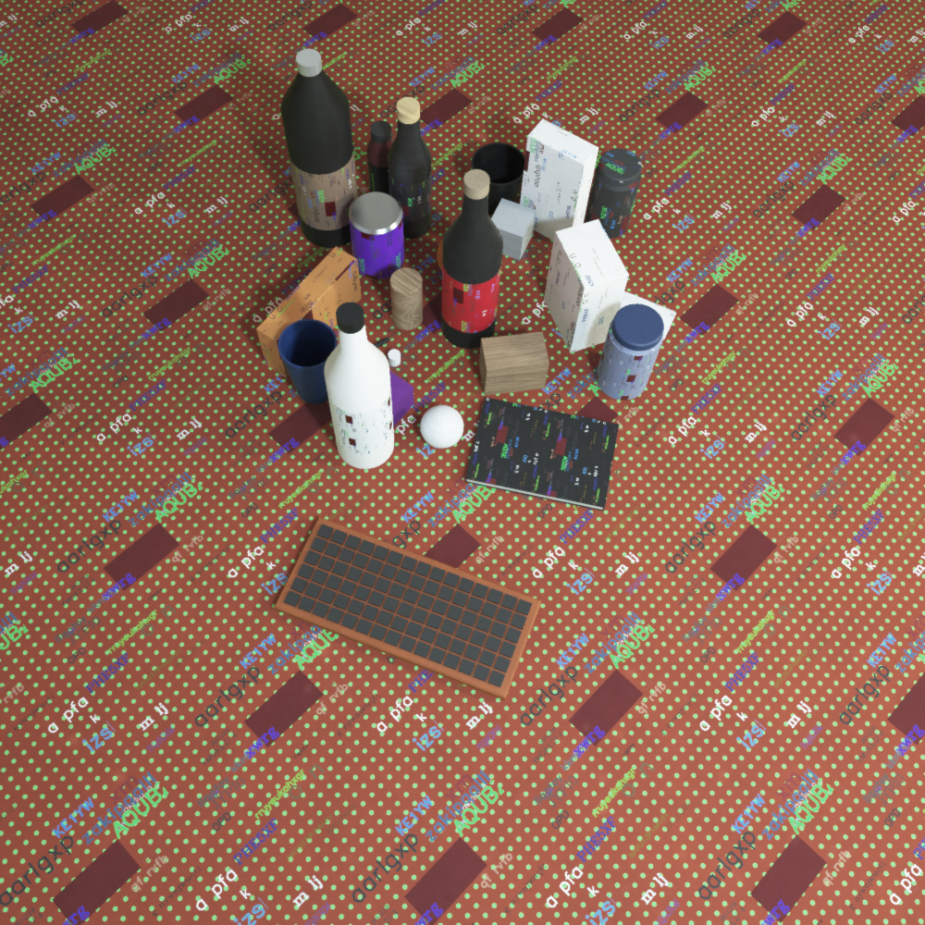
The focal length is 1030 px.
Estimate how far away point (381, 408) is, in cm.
123.1
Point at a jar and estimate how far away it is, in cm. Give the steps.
Location: (614, 191)
Endpoints: (592, 187), (634, 198)
Size in pixels = sqrt((634 - 592)**2 + (198 - 187)**2) = 43 px
Real size ~ 6.1 cm
Depth = focal length * real size / size in pixels = 1030 * 6.1 / 43 = 146.1 cm
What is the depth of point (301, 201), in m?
1.438
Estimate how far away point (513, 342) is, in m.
1.366
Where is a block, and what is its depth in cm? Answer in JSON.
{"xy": [514, 227], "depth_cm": 146.8}
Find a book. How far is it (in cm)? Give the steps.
Location: (543, 453)
Endpoints: (475, 439), (611, 467)
Size in pixels = sqrt((611 - 475)**2 + (467 - 439)**2) = 139 px
Real size ~ 18.2 cm
Depth = focal length * real size / size in pixels = 1030 * 18.2 / 139 = 134.9 cm
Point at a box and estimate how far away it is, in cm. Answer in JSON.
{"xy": [584, 284], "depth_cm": 130.3}
